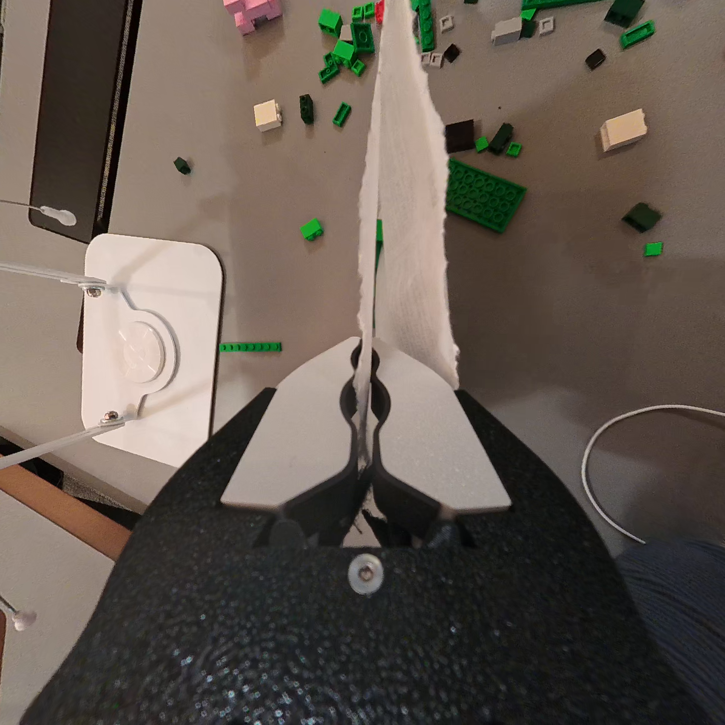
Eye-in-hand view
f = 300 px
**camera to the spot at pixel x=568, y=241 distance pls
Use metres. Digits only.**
0.215

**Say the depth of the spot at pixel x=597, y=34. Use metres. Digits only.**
0.199

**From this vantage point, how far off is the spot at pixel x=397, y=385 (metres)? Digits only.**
0.098

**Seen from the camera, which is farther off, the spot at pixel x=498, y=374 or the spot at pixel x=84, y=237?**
spot at pixel x=84, y=237

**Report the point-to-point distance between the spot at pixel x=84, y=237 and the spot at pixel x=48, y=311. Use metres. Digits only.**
0.101

